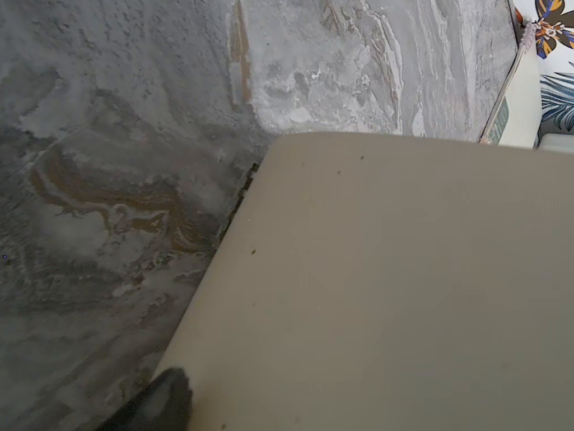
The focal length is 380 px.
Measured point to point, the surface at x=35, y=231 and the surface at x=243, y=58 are 10.6 centimeters apart.
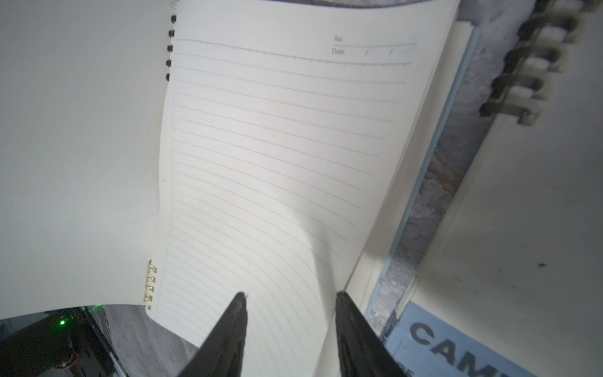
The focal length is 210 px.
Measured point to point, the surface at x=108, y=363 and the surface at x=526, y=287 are 42.3 centimeters apart.
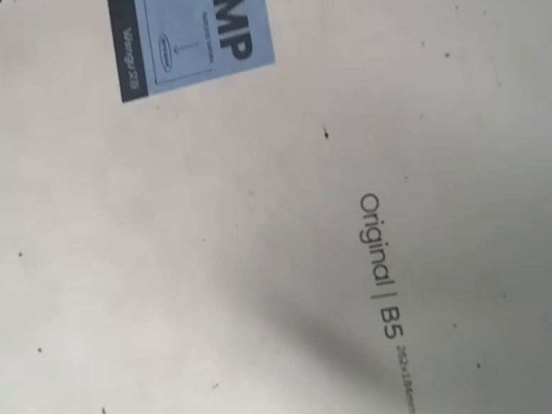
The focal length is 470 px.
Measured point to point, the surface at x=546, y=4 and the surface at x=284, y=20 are 8.3 centimeters apart.
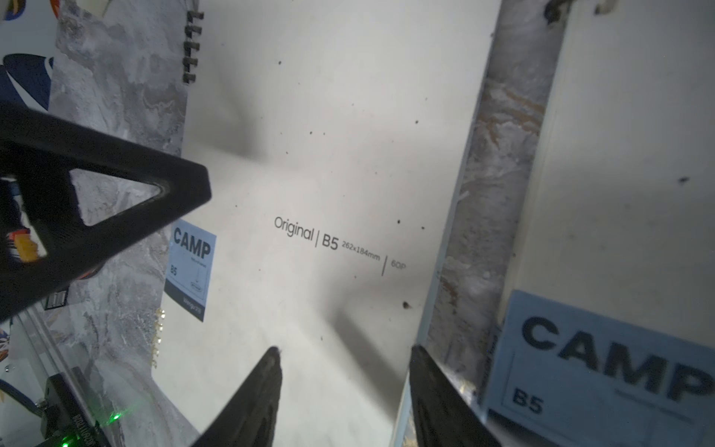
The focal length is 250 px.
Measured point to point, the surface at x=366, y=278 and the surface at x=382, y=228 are 2.3 centimeters apart.
